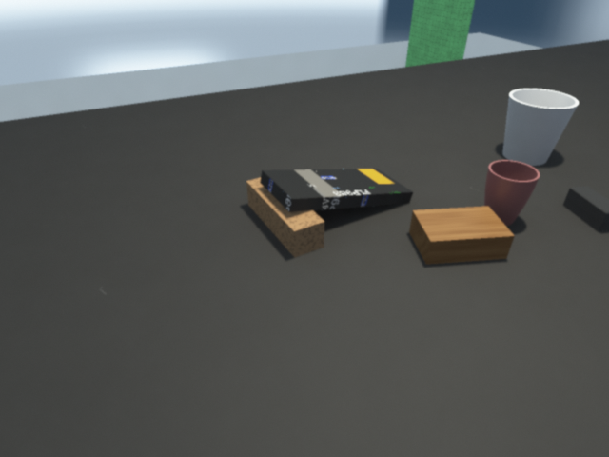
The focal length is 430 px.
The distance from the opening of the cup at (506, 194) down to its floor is 5.3 centimeters.
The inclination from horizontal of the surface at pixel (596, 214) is 90°.
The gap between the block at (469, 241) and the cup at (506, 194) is 0.8 centimeters.
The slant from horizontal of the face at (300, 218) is 0°.
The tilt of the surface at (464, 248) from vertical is 0°.
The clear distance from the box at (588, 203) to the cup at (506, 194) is 6.2 centimeters.
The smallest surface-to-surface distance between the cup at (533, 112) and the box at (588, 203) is 8.8 centimeters.
